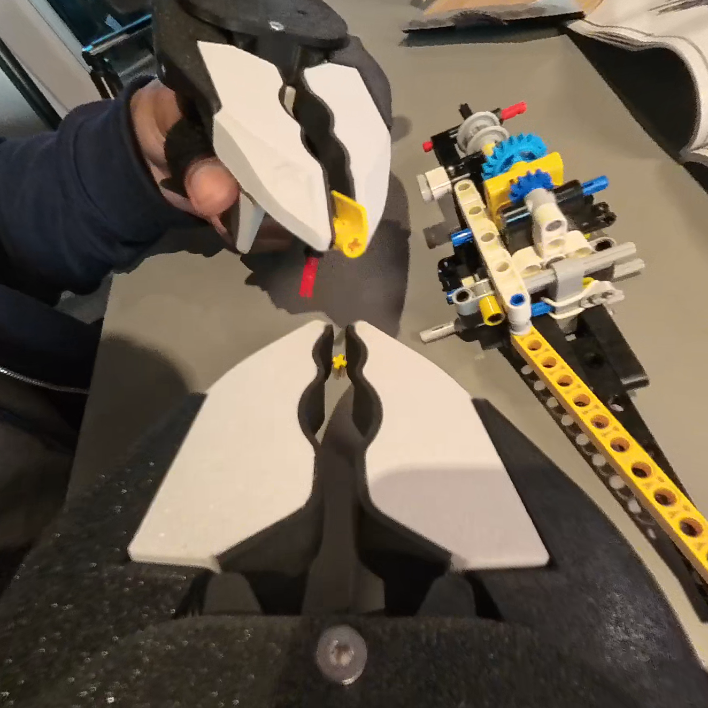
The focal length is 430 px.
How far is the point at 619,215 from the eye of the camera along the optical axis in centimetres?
19.1

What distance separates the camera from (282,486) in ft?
0.244

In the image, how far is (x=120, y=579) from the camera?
0.059 metres

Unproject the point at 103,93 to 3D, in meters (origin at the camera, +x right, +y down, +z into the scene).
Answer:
(-0.314, -0.325, 0.529)

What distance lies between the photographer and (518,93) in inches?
10.23

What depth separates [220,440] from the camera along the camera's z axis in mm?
82

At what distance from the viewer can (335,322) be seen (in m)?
0.220

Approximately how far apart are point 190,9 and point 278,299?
13.1cm

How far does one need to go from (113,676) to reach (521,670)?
0.149ft

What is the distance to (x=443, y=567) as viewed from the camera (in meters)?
0.065

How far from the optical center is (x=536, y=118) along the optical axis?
242 millimetres

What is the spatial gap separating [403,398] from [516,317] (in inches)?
2.66

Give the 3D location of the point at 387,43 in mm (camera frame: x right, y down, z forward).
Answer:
(27, -256, 355)

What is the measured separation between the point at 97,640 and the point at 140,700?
0.012 m

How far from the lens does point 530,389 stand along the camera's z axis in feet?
0.543

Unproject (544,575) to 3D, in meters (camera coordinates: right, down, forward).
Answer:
(0.028, 0.032, 0.064)
